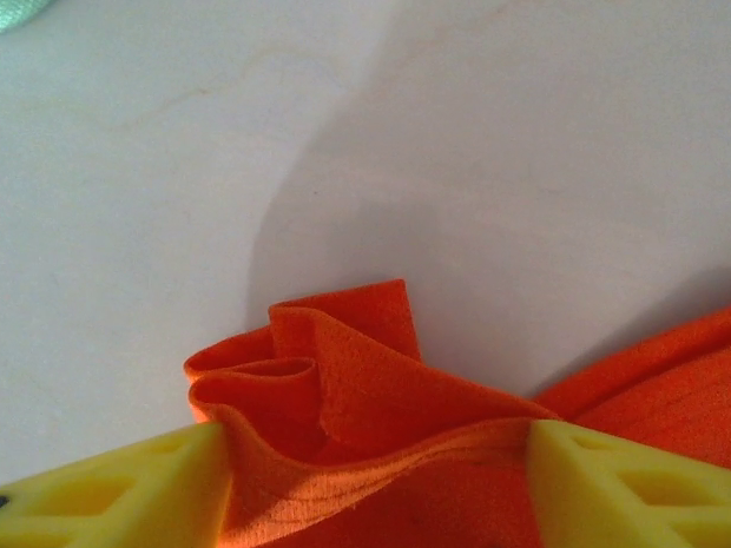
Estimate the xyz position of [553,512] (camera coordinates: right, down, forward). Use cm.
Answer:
(3.3, 4.1, 7.9)

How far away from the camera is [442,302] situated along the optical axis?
0.382 ft

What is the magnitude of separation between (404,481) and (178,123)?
0.335ft

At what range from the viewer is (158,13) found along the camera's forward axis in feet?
0.372

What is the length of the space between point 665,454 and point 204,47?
129mm

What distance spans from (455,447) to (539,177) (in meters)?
0.067

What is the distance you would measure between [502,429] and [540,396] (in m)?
0.028

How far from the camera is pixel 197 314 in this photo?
11.8 cm

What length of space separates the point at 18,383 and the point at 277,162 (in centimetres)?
9.0

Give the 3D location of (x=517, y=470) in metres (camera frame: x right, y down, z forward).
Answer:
(0.034, 0.044, 0.104)

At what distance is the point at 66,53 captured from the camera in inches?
4.52

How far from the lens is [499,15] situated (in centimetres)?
11.1

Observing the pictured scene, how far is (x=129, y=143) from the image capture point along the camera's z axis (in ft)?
0.380

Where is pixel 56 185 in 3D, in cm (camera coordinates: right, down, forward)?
(-7.9, -2.2, 11.7)

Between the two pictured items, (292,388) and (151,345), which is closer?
(292,388)

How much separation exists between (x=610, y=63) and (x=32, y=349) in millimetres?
163

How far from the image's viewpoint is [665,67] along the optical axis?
0.364 feet

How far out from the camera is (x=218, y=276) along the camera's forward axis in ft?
0.386

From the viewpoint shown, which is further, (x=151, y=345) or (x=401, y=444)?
(x=151, y=345)

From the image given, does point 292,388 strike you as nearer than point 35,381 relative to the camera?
Yes

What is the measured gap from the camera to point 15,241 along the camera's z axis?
11.9 centimetres
